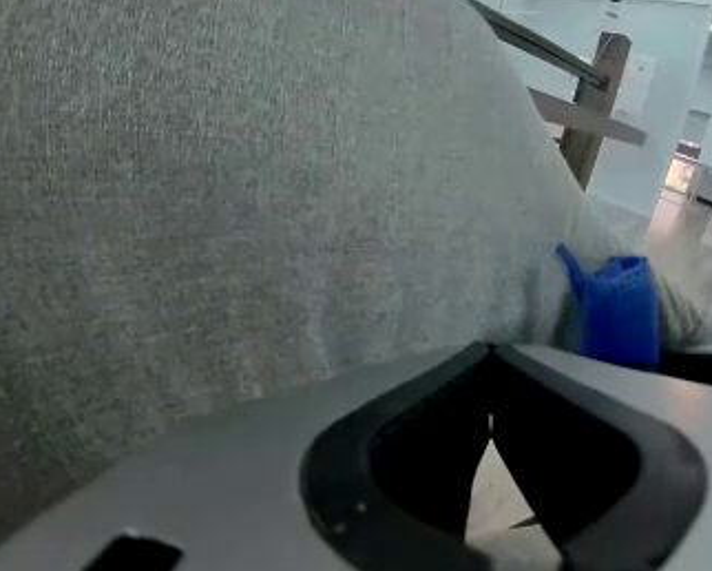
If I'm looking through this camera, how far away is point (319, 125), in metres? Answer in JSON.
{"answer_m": 0.139}
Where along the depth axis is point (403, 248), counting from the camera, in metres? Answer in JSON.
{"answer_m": 0.177}
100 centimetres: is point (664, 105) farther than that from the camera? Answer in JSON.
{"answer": true}
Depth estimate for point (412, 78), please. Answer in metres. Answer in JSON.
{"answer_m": 0.140}
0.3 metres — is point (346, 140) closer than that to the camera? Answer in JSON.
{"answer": true}
